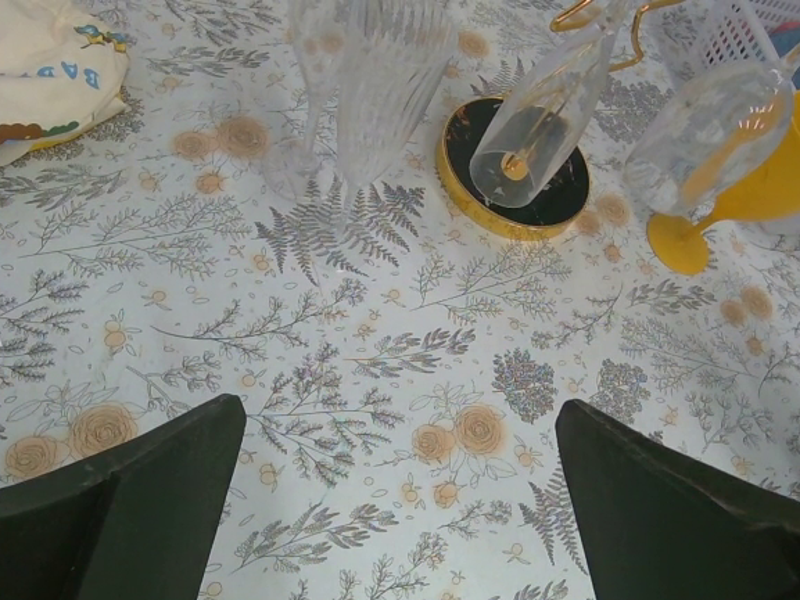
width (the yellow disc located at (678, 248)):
8 cm
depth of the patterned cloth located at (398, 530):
37 cm
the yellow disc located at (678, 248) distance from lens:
55 cm
